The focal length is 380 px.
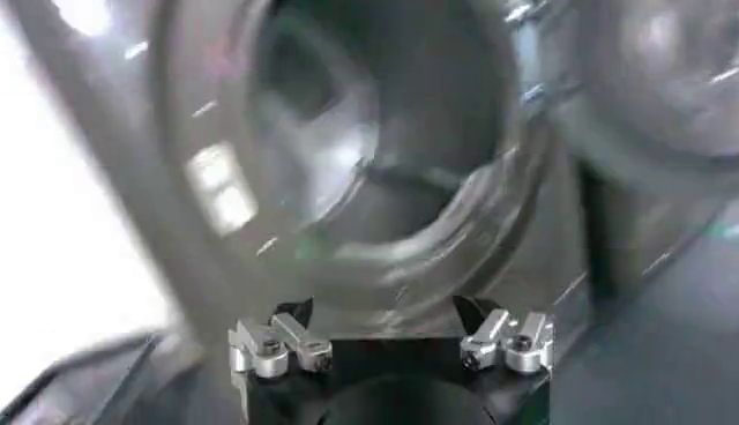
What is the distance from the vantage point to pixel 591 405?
0.62 m

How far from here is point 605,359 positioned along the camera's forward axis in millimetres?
677
